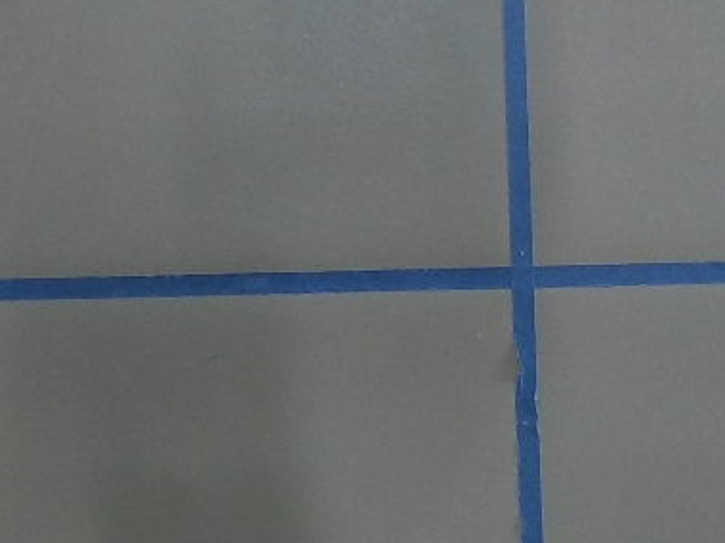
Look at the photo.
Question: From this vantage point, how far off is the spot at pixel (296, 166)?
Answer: 40.4 cm

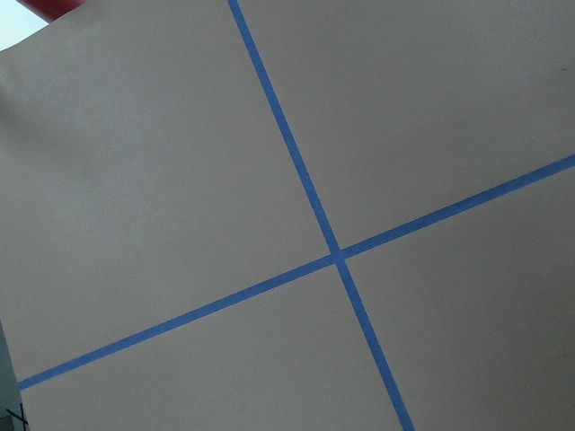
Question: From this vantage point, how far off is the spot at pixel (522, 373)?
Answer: 36.8 cm

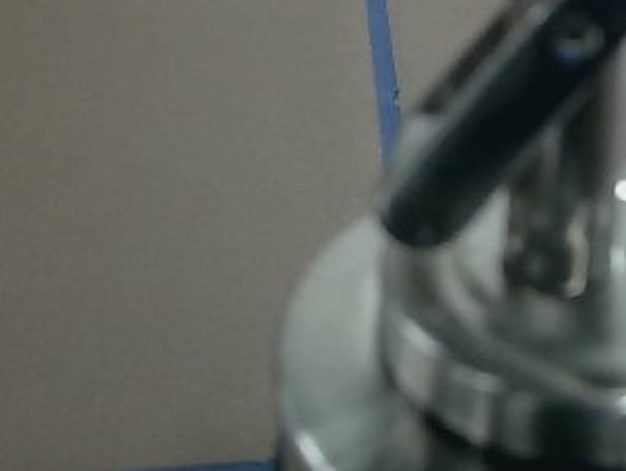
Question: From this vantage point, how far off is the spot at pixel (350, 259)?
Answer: 17.3 cm

